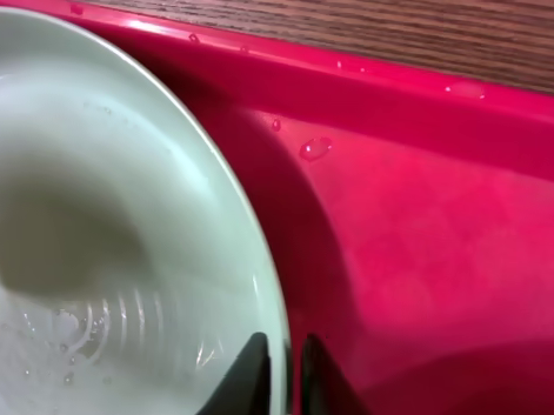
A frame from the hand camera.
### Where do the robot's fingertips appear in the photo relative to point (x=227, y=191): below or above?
below

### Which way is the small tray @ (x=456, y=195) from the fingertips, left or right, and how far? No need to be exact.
right by 43 mm

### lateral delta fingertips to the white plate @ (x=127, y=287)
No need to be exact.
left by 48 mm

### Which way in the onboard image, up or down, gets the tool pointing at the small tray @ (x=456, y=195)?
up

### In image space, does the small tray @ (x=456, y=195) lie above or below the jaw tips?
above

